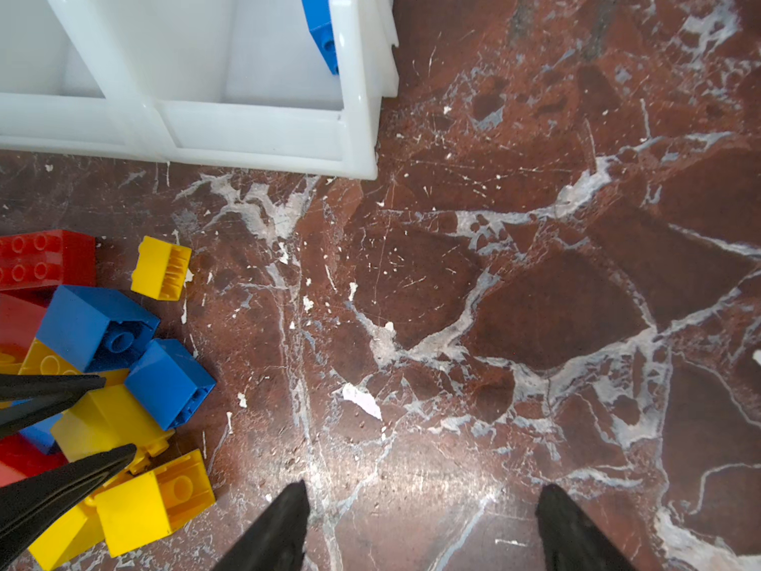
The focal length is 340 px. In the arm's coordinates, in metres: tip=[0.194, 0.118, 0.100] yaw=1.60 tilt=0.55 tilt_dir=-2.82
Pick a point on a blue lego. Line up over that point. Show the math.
Blue lego: at (96, 328)
Spot straight below the gripper: (445, 411)
Error right in the picture ≈ -0.186 m
Error up in the picture ≈ 0.043 m
Picture right, in the arm's axes = (cos(yaw), sin(yaw)) = (cos(1.60), sin(1.60)) = (-0.029, 1.000)
Picture up, in the arm's axes = (-sin(yaw), cos(yaw)) = (-1.000, -0.029)
Move = error right * picture right + error up * picture up = -0.186 * (-0.029, 1.000) + 0.043 * (-1.000, -0.029) = (-0.038, -0.187) m
New position = tip + move = (0.194, 0.118) + (-0.038, -0.187) = (0.156, -0.069) m
Distance to move = sqrt((-0.038)^2 + (-0.187)^2) = 0.191 m
Lined up before moving (within 0.02 m)? 0.191 >= 0.02, so no
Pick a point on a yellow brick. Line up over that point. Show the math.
Yellow brick: at (163, 259)
Spot straight below the gripper: (445, 411)
Error right in the picture ≈ -0.162 m
Error up in the picture ≈ 0.082 m
Picture right, in the arm's axes = (cos(yaw), sin(yaw)) = (cos(1.60), sin(1.60)) = (-0.029, 1.000)
Picture up, in the arm's axes = (-sin(yaw), cos(yaw)) = (-1.000, -0.029)
Move = error right * picture right + error up * picture up = -0.162 * (-0.029, 1.000) + 0.082 * (-1.000, -0.029) = (-0.077, -0.164) m
New position = tip + move = (0.194, 0.118) + (-0.077, -0.164) = (0.117, -0.046) m
Distance to move = sqrt((-0.077)^2 + (-0.164)^2) = 0.181 m
Lined up before moving (within 0.02 m)? 0.181 >= 0.02, so no
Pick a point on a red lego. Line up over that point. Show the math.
Red lego: at (46, 259)
Spot straight below the gripper: (445, 411)
Error right in the picture ≈ -0.244 m
Error up in the picture ≈ 0.084 m
Picture right, in the arm's axes = (cos(yaw), sin(yaw)) = (cos(1.60), sin(1.60)) = (-0.029, 1.000)
Picture up, in the arm's axes = (-sin(yaw), cos(yaw)) = (-1.000, -0.029)
Move = error right * picture right + error up * picture up = -0.244 * (-0.029, 1.000) + 0.084 * (-1.000, -0.029) = (-0.077, -0.246) m
New position = tip + move = (0.194, 0.118) + (-0.077, -0.246) = (0.117, -0.128) m
Distance to move = sqrt((-0.077)^2 + (-0.246)^2) = 0.258 m
Lined up before moving (within 0.02 m)? 0.258 >= 0.02, so no
